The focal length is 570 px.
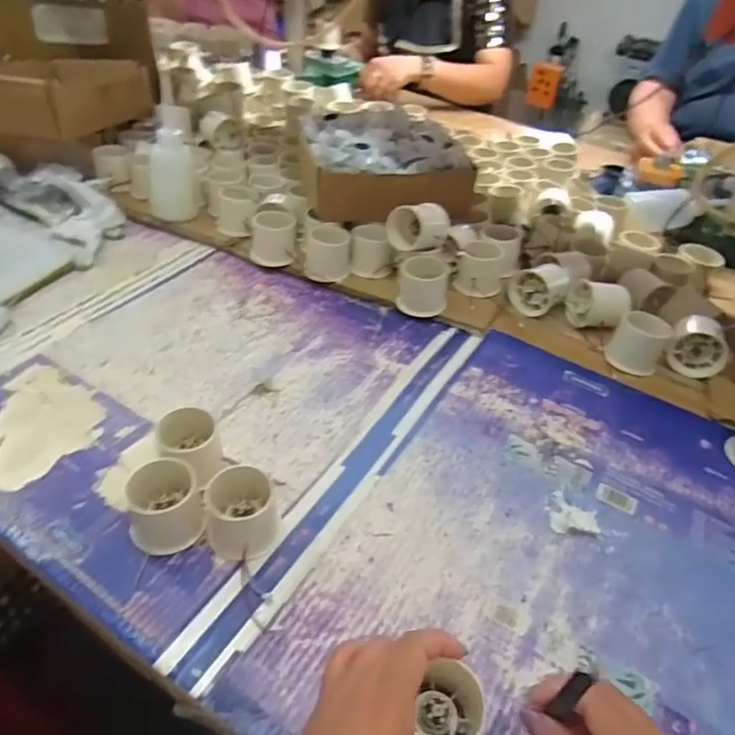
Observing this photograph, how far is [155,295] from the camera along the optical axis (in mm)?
683

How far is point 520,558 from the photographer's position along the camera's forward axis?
0.457 m

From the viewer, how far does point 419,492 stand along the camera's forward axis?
0.498 m

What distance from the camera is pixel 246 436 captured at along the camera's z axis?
528 mm

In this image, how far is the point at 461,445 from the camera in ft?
1.751

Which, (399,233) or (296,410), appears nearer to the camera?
(296,410)

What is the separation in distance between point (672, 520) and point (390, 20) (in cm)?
146.9

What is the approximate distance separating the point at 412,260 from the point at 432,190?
0.396 ft

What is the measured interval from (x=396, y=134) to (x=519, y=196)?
0.682 feet

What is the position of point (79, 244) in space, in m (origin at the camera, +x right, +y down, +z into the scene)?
(-0.367, -0.156, 0.728)

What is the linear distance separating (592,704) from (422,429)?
0.934 ft

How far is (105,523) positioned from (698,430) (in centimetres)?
55.6

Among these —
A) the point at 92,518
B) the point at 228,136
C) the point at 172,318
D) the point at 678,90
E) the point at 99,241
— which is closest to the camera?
the point at 92,518

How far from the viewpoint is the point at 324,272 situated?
70.5 cm

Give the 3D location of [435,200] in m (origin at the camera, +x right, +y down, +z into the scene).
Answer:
(0.086, -0.213, 0.725)

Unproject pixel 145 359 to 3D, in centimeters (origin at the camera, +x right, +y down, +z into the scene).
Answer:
(-23.3, -0.8, 59.8)

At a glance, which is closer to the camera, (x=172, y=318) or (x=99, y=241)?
(x=172, y=318)

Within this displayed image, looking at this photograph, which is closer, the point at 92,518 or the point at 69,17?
the point at 92,518

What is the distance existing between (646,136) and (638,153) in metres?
0.037

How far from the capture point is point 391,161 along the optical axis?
690mm

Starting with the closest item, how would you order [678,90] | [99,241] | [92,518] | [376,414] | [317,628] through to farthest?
[317,628], [92,518], [376,414], [99,241], [678,90]

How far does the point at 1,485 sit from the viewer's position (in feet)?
1.527

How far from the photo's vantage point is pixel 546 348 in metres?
0.652
